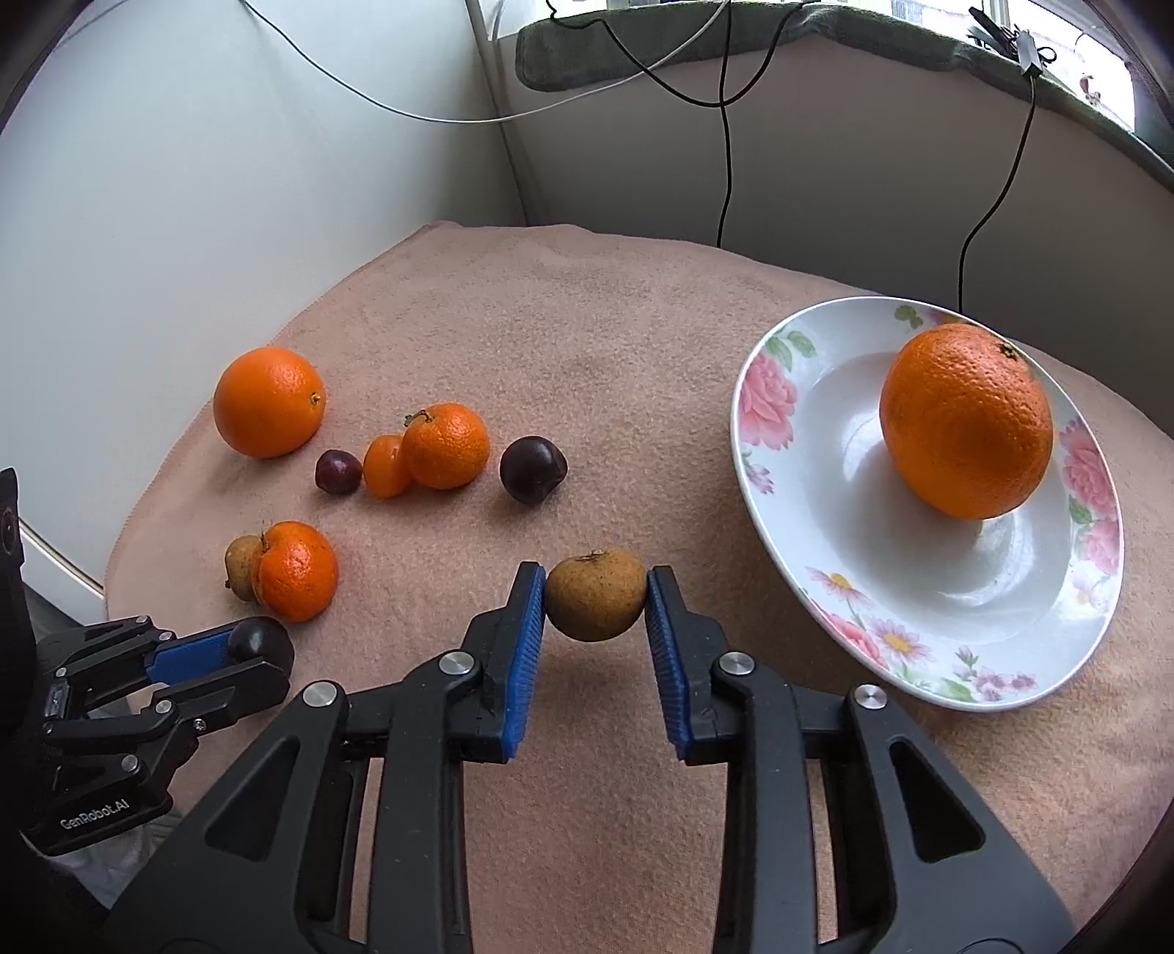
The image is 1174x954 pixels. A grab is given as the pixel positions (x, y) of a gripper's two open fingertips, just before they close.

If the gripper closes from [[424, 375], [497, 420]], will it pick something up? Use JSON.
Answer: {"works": false, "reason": "slips"}

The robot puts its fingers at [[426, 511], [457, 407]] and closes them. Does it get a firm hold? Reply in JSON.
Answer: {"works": true}

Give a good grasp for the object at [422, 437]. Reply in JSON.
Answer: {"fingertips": [[415, 407], [451, 530]]}

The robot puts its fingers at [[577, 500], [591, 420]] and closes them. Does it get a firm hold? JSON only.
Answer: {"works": false, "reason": "slips"}

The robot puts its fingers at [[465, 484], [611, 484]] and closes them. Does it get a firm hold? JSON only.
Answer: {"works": false, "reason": "blocked"}

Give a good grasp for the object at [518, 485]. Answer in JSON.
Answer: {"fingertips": [[501, 517], [574, 445]]}

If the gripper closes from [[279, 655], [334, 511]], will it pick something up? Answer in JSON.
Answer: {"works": true}

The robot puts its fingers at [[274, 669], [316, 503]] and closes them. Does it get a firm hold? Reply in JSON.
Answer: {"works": true}

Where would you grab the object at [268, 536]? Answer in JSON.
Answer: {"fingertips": [[270, 639], [340, 520]]}

